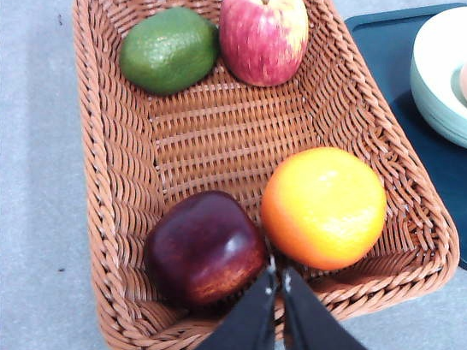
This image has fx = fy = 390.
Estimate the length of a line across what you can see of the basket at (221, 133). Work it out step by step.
Physical size: about 19.7 cm
Edges: (87, 189), (385, 102)
Size in pixels = sqrt((385 - 87)^2 + (189 - 102)^2) = 310 px
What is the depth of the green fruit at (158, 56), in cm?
30.3
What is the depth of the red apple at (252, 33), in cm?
30.1
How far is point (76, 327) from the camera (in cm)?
24.2
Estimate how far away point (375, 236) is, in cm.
22.3
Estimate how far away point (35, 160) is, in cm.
29.7
